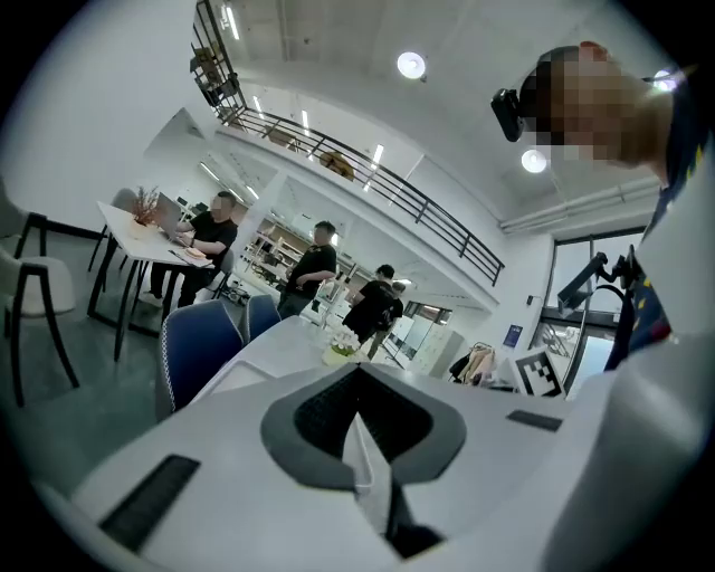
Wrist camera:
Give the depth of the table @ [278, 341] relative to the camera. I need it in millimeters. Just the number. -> 701
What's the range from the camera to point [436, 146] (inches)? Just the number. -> 118.9
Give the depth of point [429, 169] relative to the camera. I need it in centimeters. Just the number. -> 341.1
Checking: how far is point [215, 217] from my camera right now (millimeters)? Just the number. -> 1179
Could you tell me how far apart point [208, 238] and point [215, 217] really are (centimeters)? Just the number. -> 20.0
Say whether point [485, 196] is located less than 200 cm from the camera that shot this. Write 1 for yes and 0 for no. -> 0
